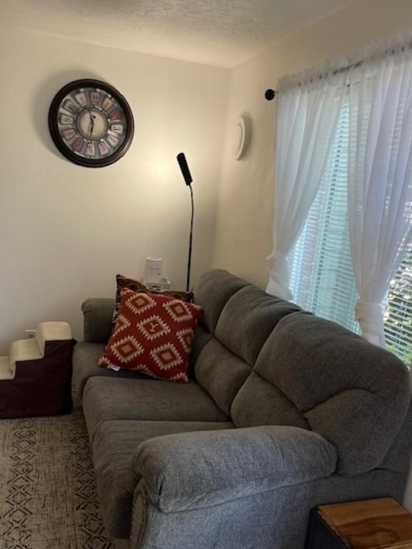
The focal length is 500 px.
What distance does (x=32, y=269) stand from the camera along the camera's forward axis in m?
3.50

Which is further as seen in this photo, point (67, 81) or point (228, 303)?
point (67, 81)

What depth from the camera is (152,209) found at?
12.1 ft

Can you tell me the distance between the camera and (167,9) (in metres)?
2.57

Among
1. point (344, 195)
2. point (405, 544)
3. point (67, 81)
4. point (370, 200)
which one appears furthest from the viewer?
point (67, 81)

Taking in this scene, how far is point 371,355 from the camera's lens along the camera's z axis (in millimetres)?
1732

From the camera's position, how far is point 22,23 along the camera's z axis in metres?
3.10

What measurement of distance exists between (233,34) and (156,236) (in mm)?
1488

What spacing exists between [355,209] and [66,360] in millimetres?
1871

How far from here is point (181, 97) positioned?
363 centimetres

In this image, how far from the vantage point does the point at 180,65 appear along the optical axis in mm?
3585

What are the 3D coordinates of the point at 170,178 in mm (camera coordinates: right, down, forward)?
(-260, -706, 3704)

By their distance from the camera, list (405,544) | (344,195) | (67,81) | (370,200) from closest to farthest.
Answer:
(405,544) < (370,200) < (344,195) < (67,81)

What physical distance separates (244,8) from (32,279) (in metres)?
2.21

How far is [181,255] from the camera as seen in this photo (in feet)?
12.6

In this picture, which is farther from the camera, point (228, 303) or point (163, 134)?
point (163, 134)

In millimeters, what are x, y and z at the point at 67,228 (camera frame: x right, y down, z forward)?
(-979, -322, 3531)

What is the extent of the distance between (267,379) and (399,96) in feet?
4.06

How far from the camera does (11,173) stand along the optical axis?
11.0ft

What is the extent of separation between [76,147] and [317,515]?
2766mm

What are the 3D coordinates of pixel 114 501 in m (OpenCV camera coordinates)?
(-0.30, 0.75, 1.61)

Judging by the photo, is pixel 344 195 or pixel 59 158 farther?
pixel 59 158

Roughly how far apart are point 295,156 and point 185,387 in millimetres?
1336
